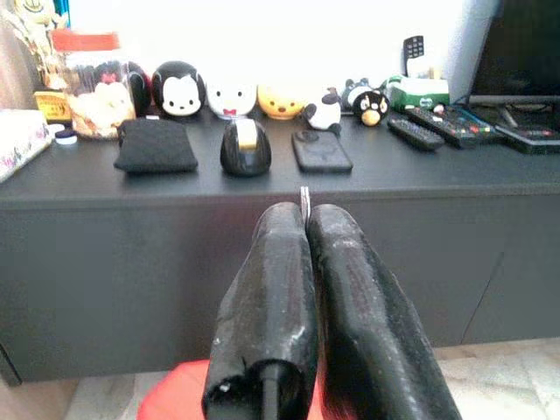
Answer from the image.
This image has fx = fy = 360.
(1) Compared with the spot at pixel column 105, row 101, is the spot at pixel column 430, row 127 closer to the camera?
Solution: No.
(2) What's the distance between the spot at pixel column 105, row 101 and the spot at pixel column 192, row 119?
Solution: Straight line: 163 mm.
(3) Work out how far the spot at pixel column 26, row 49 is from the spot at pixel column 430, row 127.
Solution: I'd say 789 mm.
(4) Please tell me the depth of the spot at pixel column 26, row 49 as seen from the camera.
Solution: About 666 mm from the camera.
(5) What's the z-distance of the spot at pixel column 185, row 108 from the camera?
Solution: It's 674 mm away.
